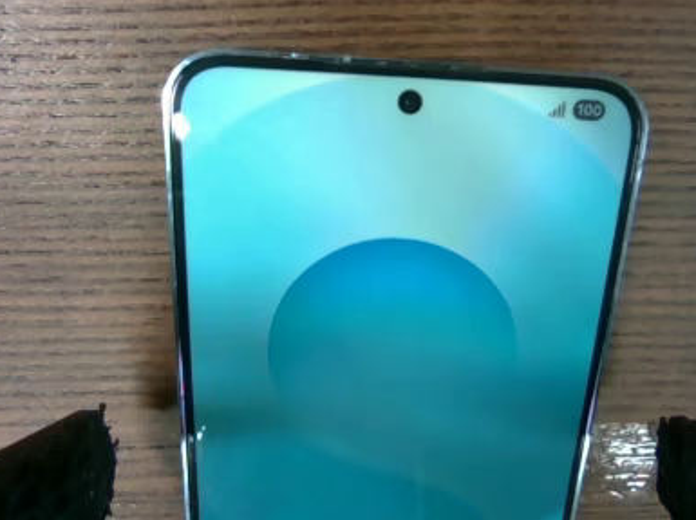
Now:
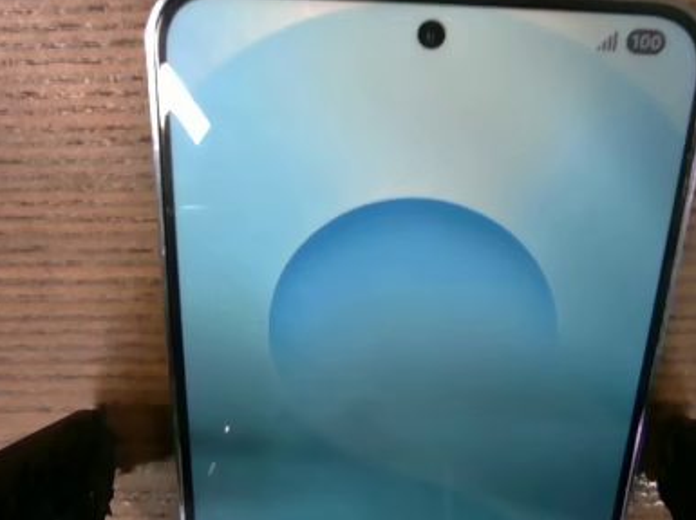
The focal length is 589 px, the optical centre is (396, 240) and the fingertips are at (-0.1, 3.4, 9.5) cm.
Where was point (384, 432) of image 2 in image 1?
[369, 437]
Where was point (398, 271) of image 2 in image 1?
[382, 300]
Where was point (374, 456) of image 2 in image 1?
[360, 458]
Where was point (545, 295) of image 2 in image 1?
[507, 320]
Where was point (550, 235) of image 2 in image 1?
[511, 270]
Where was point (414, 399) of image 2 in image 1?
[396, 409]
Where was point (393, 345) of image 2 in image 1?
[377, 363]
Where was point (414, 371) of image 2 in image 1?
[396, 385]
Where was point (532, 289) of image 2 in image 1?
[497, 317]
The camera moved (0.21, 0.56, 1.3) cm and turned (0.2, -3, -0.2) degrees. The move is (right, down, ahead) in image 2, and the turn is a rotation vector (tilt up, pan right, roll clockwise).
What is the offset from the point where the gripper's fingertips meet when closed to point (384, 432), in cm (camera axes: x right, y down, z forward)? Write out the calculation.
Same point in image 1: (369, 437)
Lens distortion: small
Without the rotation = (369, 437) rotated by (-0.2, 3, 0.2) degrees = (399, 439)
Parallax in x = 399 - 384 = 15 px
Pixels from centre = 399 - 396 = 3 px
Depth = (focal length * move right - pixels from centre * move ahead) / parallax = (589 * 0.21 - 3 * 1.3) / 15 = (123.69 - 3.9) / 15 = 119.79 / 15 = 8.0 cm
Right of the camera = (x - centre x) * depth / focal length = (384 - 396) * 8.0 / 589 = -0.2 cm
Down from the camera = (y - centre y) * depth / focal length = (432 - 240) * 8.0 / 589 = 2.6 cm
From the fingertips = (right, down, depth) - fingertips = (-0.2, 2.6, 8.0) - (-0.1, 3.4, 9.5) = (-0.1, -0.8, -1.5) cm
Between the fingers? maybe
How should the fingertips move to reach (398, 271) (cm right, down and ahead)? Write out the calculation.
Same point in image 1: (382, 300)
Lens distortion: small
Without the rotation = (382, 300) rotated by (-0.2, 3, 0.2) degrees = (413, 302)
Parallax in y = 302 - 271 = 31 px
Pixels from centre = 302 - 240 = 62 px
Depth = (focal length * move down - pixels from centre * move ahead) / parallax = (589 * 0.56 - 62 * 1.3) / 31 = (329.84 - 80.6) / 31 = 249.24 / 31 = 8.0 cm
Right of the camera = (x - centre x) * depth / focal length = (398 - 396) * 8.0 / 589 = 0.0 cm
Down from the camera = (y - centre y) * depth / focal length = (271 - 240) * 8.0 / 589 = 0.4 cm
From the fingertips = (right, down, depth) - fingertips = (0.0, 0.4, 8.0) - (-0.1, 3.4, 9.5) = (0.1, -3.0, -1.5) cm
Between the fingers? no
